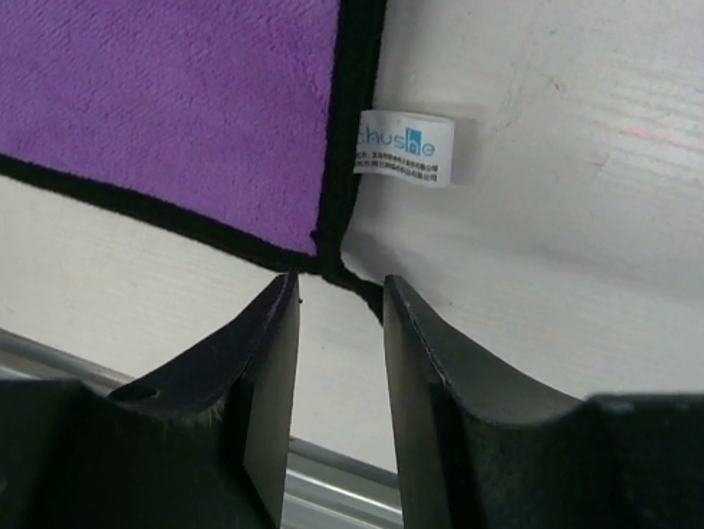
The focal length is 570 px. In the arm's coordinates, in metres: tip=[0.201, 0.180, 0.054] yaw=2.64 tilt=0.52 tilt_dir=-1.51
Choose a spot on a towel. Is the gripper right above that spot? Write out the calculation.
Towel: at (142, 42)
Spot straight below the gripper: (383, 215)
Error right in the picture: about -0.075 m
Error up in the picture: about 0.056 m
Picture right, in the arm's axes = (cos(yaw), sin(yaw)) = (cos(2.64), sin(2.64)) = (-0.877, 0.481)
Picture up, in the arm's axes = (-sin(yaw), cos(yaw)) = (-0.481, -0.877)
Move = error right * picture right + error up * picture up = -0.075 * (-0.877, 0.481) + 0.056 * (-0.481, -0.877) = (0.039, -0.085) m
New position = tip + move = (0.201, 0.180) + (0.039, -0.085) = (0.240, 0.095) m
Length of the move = sqrt(0.039^2 + (-0.085)^2) = 0.094 m
Lined up (within 0.02 m)? 0.094 >= 0.02, so no
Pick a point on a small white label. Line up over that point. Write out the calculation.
Small white label: at (401, 145)
Spot straight below the gripper: (383, 215)
Error right in the picture: about 0.007 m
Error up in the picture: about 0.028 m
Picture right, in the arm's axes = (cos(yaw), sin(yaw)) = (cos(2.64), sin(2.64)) = (-0.877, 0.481)
Picture up, in the arm's axes = (-sin(yaw), cos(yaw)) = (-0.481, -0.877)
Move = error right * picture right + error up * picture up = 0.007 * (-0.877, 0.481) + 0.028 * (-0.481, -0.877) = (-0.020, -0.021) m
New position = tip + move = (0.201, 0.180) + (-0.020, -0.021) = (0.181, 0.159) m
Length of the move = sqrt((-0.020)^2 + (-0.021)^2) = 0.029 m
Lined up already (within 0.02 m)? 0.029 >= 0.02, so no
